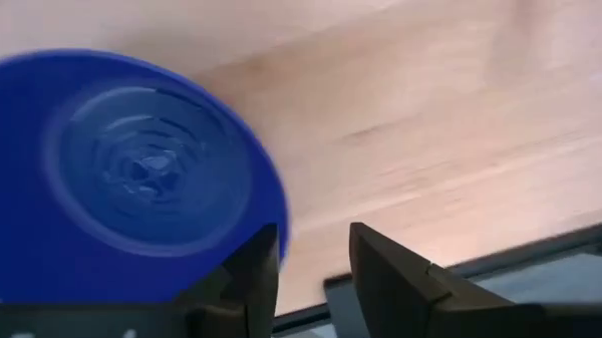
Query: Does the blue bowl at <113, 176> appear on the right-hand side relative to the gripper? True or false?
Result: false
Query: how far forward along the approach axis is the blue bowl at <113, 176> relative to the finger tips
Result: 4.5 cm
